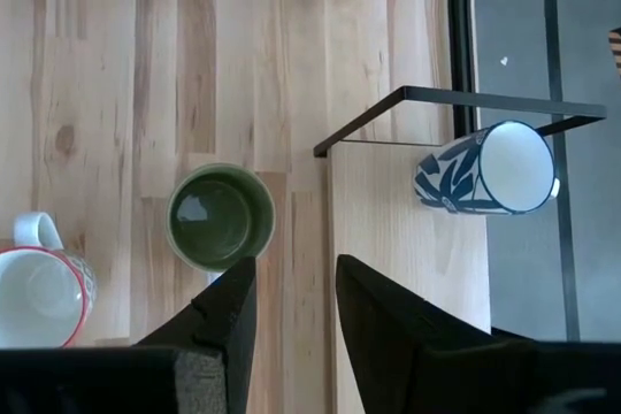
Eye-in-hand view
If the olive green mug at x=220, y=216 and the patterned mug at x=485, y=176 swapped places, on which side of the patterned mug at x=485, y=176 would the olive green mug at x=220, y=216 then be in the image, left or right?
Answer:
right
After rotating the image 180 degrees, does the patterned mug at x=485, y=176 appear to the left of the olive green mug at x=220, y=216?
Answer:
yes
